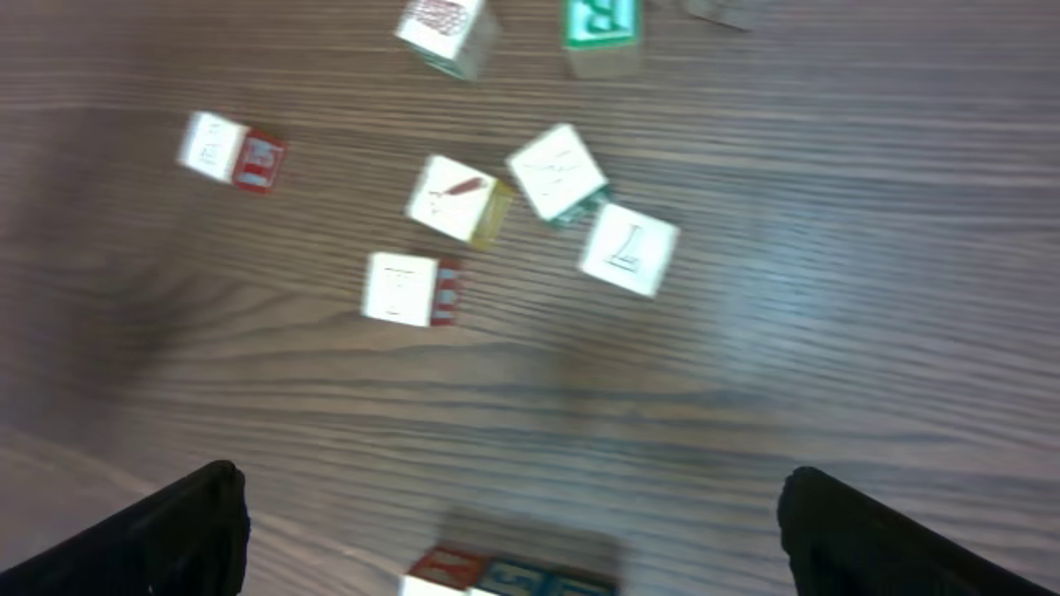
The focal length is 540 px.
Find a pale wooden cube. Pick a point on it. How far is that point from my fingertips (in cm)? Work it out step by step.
Where the fingertips would meet: pixel (524, 492), depth ≈ 9.5 cm
Pale wooden cube: pixel (560, 179), depth ≈ 21.8 cm
Forward = object depth − fingertip depth = 21.8 − 9.5 = 12.3 cm
Right of the fingertips ≈ 1.4 cm
Down from the fingertips ≈ -8.2 cm
Straight-line distance = √(forward² + right² + down²) = √(12.3² + 1.4² + (-8.2)²) = 14.8 cm
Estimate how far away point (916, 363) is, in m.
0.208
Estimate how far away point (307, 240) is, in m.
0.286
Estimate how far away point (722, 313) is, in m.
0.228
